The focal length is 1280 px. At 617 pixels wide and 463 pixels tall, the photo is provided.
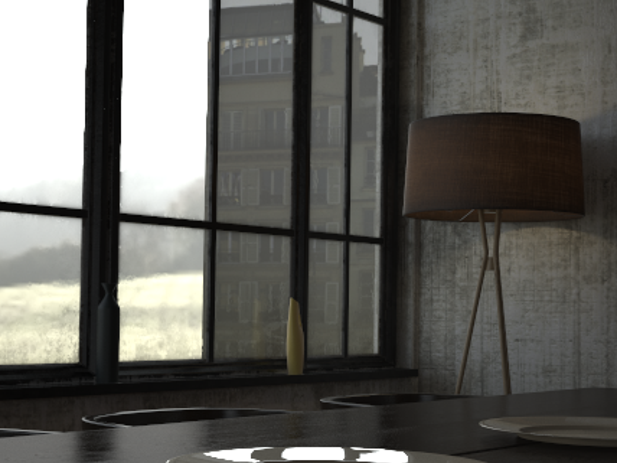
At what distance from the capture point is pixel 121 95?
4.67 m

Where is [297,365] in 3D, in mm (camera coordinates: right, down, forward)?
(-45, 555, 5276)

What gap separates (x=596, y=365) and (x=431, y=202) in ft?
3.53

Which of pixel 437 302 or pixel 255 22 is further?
pixel 437 302

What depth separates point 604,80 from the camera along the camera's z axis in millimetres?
5560

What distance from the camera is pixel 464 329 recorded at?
19.4 feet

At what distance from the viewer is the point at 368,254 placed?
19.5ft

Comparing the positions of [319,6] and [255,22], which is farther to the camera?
[319,6]

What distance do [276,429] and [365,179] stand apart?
316cm

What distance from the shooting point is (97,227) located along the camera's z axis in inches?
179

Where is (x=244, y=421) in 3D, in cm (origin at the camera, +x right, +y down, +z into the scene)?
(-15, 45, 303)

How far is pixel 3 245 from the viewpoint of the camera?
4.23 metres

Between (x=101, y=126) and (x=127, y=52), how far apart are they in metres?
0.33

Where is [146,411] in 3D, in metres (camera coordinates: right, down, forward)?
(-0.44, 0.49, 3.44)

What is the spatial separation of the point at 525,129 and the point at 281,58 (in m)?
1.09

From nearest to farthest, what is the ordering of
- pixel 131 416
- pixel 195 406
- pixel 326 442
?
pixel 326 442 → pixel 131 416 → pixel 195 406

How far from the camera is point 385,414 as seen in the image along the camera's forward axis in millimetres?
3317

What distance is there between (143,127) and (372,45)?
1.60m

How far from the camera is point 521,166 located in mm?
5038

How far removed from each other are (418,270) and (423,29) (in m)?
1.15

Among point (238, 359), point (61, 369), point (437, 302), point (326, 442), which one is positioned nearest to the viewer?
point (326, 442)

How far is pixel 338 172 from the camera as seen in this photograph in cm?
575

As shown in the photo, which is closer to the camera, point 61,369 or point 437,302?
point 61,369
